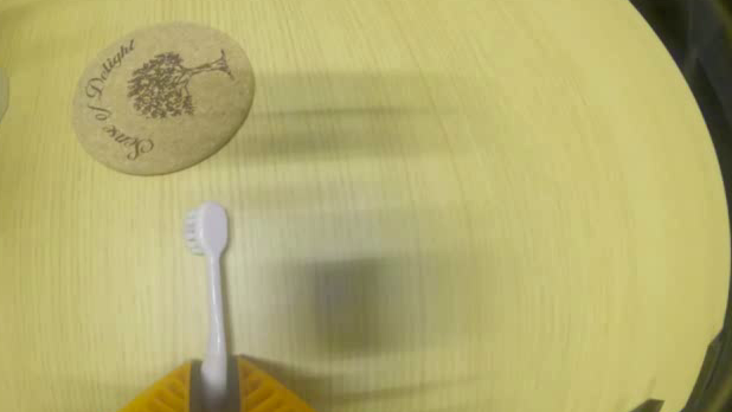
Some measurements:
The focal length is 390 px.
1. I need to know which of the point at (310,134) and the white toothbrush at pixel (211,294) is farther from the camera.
point at (310,134)
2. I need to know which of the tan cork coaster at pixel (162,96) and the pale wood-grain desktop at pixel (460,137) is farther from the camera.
pale wood-grain desktop
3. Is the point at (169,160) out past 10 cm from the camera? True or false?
true
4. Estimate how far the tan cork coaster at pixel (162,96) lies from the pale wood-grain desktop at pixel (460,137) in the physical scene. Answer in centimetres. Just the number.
15.4
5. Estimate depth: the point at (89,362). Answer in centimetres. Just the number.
12.9
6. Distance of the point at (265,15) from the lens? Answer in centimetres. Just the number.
20.2
